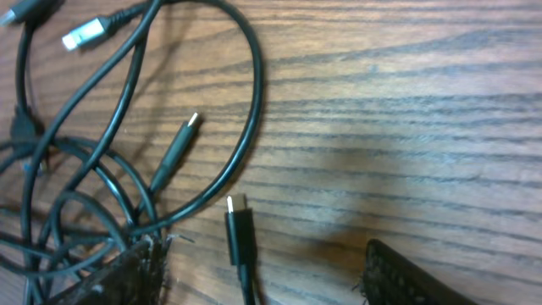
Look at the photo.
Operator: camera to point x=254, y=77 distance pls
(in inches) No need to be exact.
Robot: 5 in
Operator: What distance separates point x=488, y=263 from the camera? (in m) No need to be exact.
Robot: 0.09 m
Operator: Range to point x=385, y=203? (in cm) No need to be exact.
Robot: 11 cm
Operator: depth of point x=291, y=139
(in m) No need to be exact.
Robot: 0.12 m
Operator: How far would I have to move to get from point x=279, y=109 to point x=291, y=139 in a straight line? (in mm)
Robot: 15 mm
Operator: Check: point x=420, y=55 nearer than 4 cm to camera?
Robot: No
